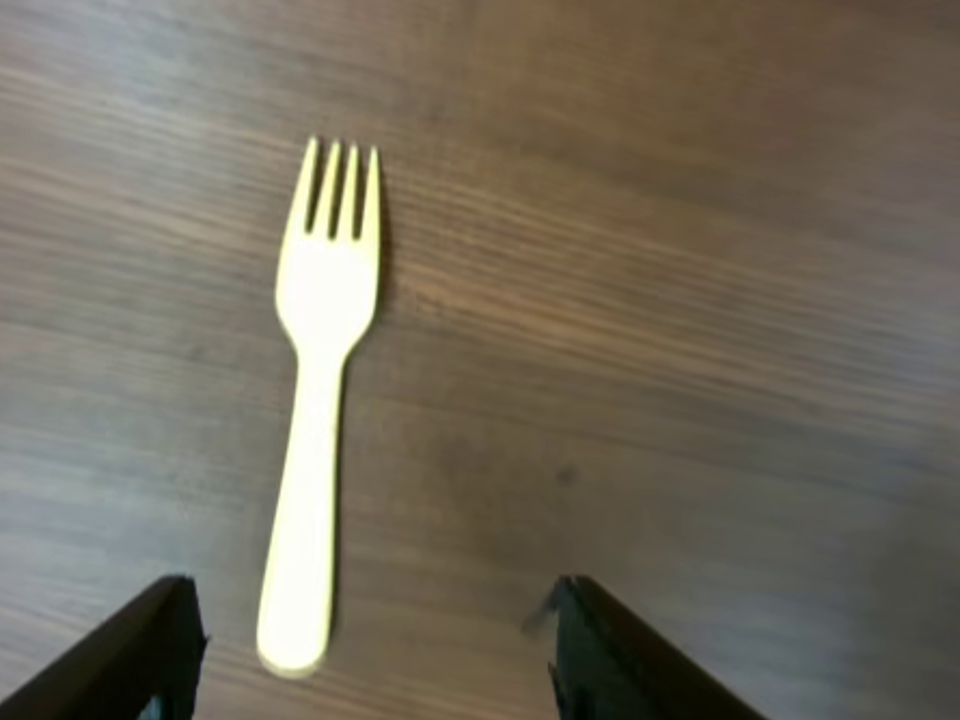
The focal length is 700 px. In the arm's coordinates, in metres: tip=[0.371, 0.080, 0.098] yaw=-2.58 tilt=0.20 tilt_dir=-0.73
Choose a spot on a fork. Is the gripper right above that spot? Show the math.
Fork: pixel (331, 251)
Spot straight below the gripper: (402, 381)
Gap right in the image ≈ -0.019 m
Gap up in the image ≈ 0.038 m
Image right, in the arm's axes = (cos(yaw), sin(yaw)) = (cos(-2.58), sin(-2.58)) = (-0.846, -0.533)
Image up, in the arm's axes = (-sin(yaw), cos(yaw)) = (0.533, -0.846)
Move = gap right * image right + gap up * image up = -0.019 * (-0.846, -0.533) + 0.038 * (0.533, -0.846) = (0.036, -0.022) m
Goal = tip + move = (0.371, 0.080) + (0.036, -0.022) = (0.407, 0.058) m
Length of the move = sqrt(0.036^2 + (-0.022)^2) = 0.042 m
Lined up (within 0.02 m)? 0.042 >= 0.02, so no
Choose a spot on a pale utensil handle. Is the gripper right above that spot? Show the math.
Pale utensil handle: pixel (298, 585)
Spot straight below the gripper: (402, 381)
Gap right in the image ≈ -0.031 m
Gap up in the image ≈ -0.066 m
Image right, in the arm's axes = (cos(yaw), sin(yaw)) = (cos(-2.58), sin(-2.58)) = (-0.846, -0.533)
Image up, in the arm's axes = (-sin(yaw), cos(yaw)) = (0.533, -0.846)
Move = gap right * image right + gap up * image up = -0.031 * (-0.846, -0.533) + (-0.066) * (0.533, -0.846) = (-0.009, 0.072) m
Goal = tip + move = (0.371, 0.080) + (-0.009, 0.072) = (0.362, 0.152) m
Length of the move = sqrt((-0.009)^2 + 0.072^2) = 0.073 m
Lined up (within 0.02 m)? 0.073 >= 0.02, so no
